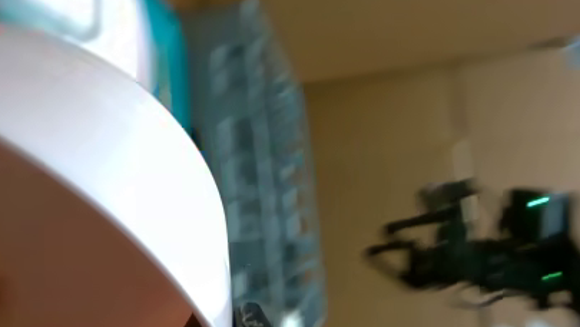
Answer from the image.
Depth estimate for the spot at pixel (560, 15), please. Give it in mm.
roughly 966 mm

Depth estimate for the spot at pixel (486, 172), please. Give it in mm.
roughly 1139 mm

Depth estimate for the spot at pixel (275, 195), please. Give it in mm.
roughly 584 mm

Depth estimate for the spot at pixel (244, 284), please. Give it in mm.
roughly 552 mm

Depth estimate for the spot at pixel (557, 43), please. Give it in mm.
roughly 1142 mm

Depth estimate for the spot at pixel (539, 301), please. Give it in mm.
roughly 573 mm

